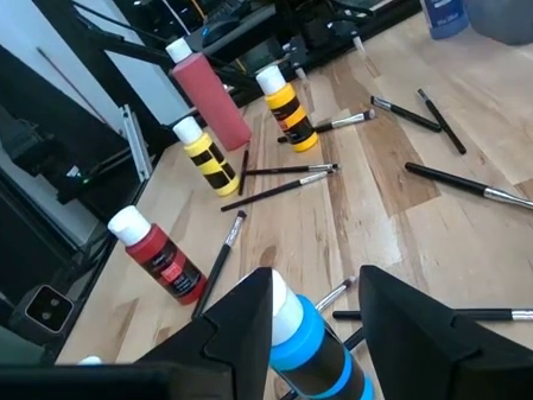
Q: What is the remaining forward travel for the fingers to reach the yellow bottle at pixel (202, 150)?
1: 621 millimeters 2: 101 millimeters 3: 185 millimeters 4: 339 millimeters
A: 4
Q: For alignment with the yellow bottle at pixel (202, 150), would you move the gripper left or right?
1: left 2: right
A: 1
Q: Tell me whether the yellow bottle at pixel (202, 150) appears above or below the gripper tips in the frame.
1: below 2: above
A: 2
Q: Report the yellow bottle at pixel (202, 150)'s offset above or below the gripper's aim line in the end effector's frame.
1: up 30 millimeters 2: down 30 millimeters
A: 2
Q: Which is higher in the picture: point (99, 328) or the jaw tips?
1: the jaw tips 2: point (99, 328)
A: 1
